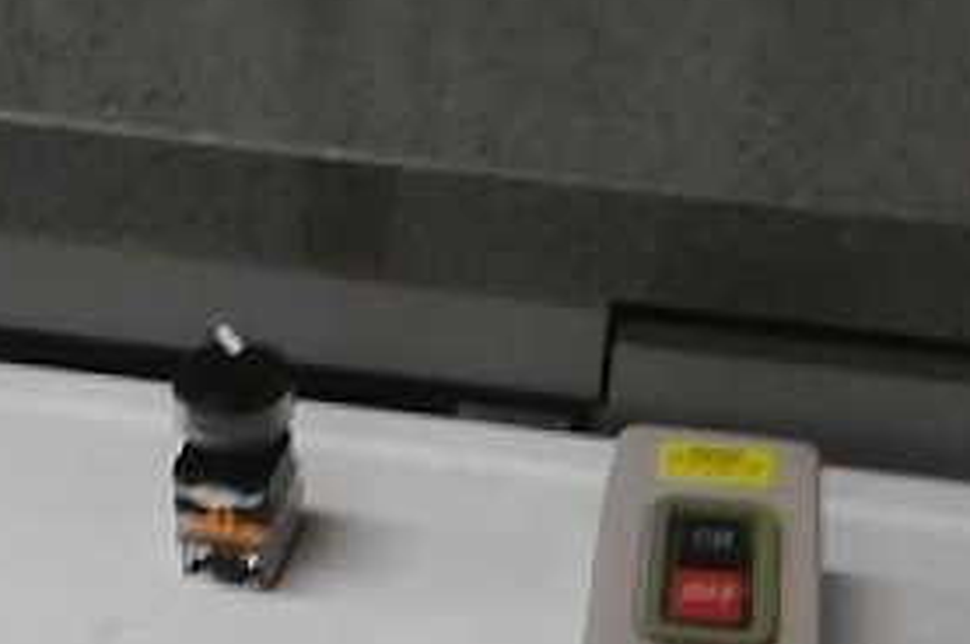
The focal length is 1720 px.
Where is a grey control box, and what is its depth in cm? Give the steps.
Location: (702, 638)
Opposite edges: (589, 615), (818, 641)
Size in the image = √((818 - 589)² + (641 - 615)²) = 230 px
True size ≈ 5.6 cm
Distance from the camera = focal length × true size / size in the image = 1720 × 5.6 / 230 = 41.9 cm
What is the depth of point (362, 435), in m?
0.564
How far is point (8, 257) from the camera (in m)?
0.577
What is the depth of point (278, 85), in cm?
54.8
